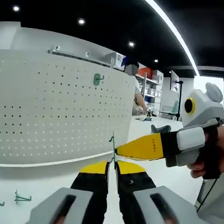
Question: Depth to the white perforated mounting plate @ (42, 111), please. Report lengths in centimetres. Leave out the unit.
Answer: 29.8

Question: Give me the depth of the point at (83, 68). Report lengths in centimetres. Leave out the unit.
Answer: 35.8

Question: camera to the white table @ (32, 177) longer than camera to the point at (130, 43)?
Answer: no

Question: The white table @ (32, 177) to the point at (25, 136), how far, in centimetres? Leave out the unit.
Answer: 13.1

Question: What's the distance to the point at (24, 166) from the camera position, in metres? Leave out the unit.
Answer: 0.267

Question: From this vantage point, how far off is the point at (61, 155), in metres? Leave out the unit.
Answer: 0.358

